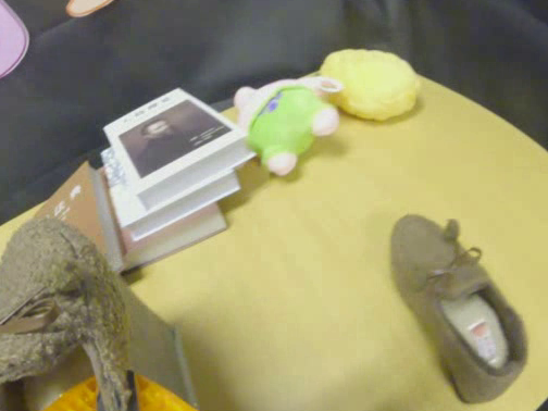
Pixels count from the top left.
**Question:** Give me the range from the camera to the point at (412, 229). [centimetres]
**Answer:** 38.5 cm

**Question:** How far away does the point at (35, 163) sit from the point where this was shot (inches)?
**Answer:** 27.9 in

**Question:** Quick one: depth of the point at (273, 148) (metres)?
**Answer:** 0.519 m

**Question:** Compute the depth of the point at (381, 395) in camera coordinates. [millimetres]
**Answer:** 299 mm

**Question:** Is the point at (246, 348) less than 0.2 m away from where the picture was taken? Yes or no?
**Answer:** no

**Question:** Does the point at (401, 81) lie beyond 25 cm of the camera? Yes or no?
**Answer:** yes

